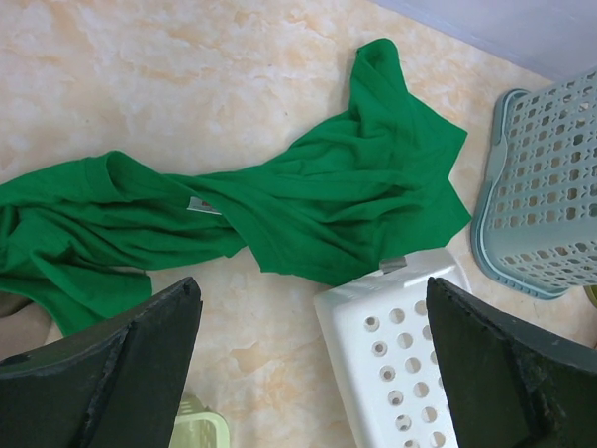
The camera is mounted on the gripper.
The separation between the fingertips and the large container located at column 547, row 225 measures 38.8 cm.
